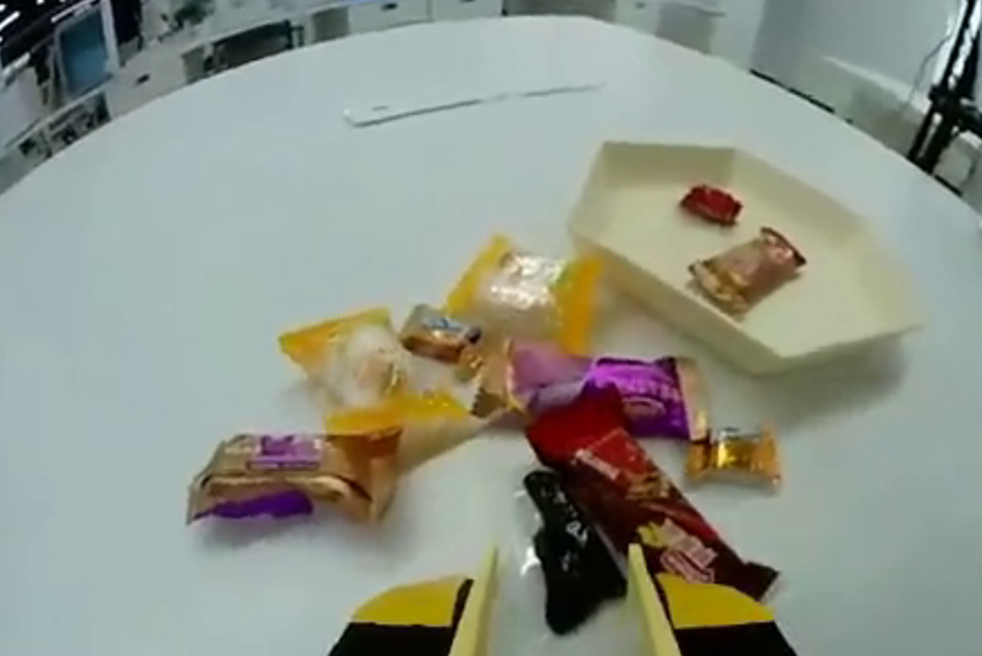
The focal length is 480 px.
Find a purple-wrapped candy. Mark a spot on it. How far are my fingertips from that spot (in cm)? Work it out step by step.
Where the fingertips would meet: at (547, 562), depth ~ 12.4 cm
Purple-wrapped candy: at (528, 375), depth ~ 17.8 cm
Ahead = object depth - fingertip depth = 17.8 - 12.4 = 5.4 cm
Right of the fingertips ~ -0.8 cm
Down from the fingertips ~ -5.2 cm
Distance = sqrt(ahead**2 + right**2 + down**2) = sqrt(5.4**2 + (-0.8)**2 + (-5.2)**2) = 7.5 cm
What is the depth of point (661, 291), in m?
0.204
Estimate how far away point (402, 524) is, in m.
0.151
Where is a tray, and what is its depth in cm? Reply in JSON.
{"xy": [852, 300], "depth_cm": 25.2}
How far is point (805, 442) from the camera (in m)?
0.188
